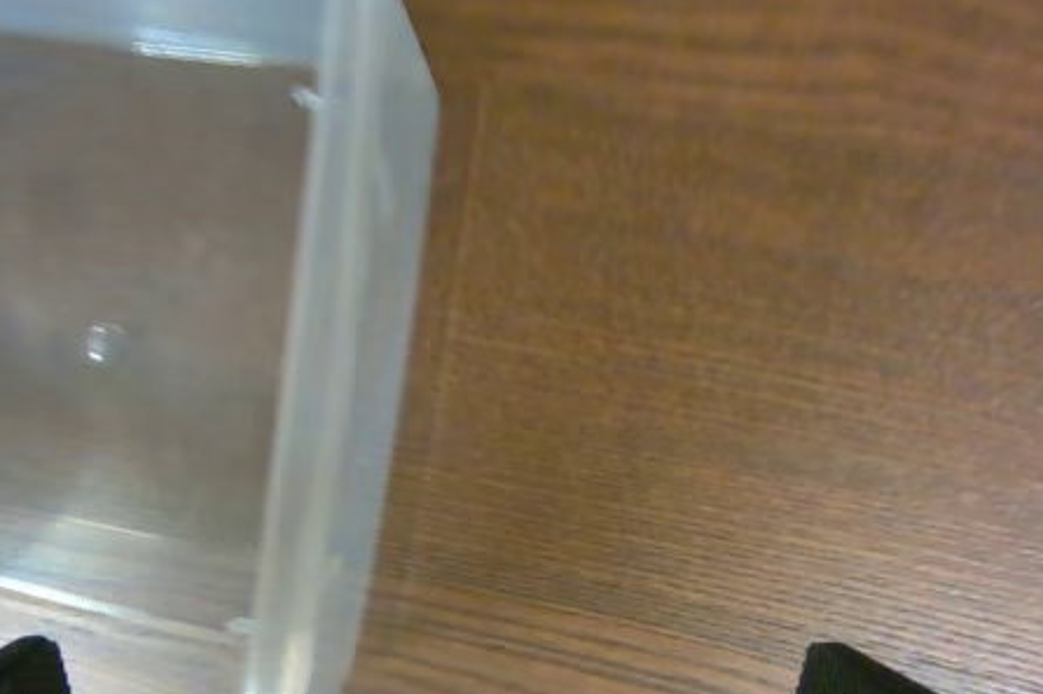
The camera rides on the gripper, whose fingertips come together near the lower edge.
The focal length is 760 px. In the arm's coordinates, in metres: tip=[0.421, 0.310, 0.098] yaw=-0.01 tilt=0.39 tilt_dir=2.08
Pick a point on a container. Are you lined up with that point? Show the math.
Container: at (59, 190)
Where the gripper would land: (506, 496)
Offset right in the image ≈ -0.129 m
Offset up in the image ≈ 0.084 m
Image right, in the arm's axes = (cos(yaw), sin(yaw)) = (cos(-0.01), sin(-0.01)) = (1.000, -0.010)
Image up, in the arm's axes = (-sin(yaw), cos(yaw)) = (0.010, 1.000)
Move = offset right * image right + offset up * image up = -0.129 * (1.000, -0.010) + 0.084 * (0.010, 1.000) = (-0.128, 0.085) m
Target = tip + move = (0.421, 0.310) + (-0.128, 0.085) = (0.293, 0.395) m
Distance to move = sqrt((-0.128)^2 + 0.085^2) = 0.154 m
Lined up (within 0.02 m)? 0.154 >= 0.02, so no
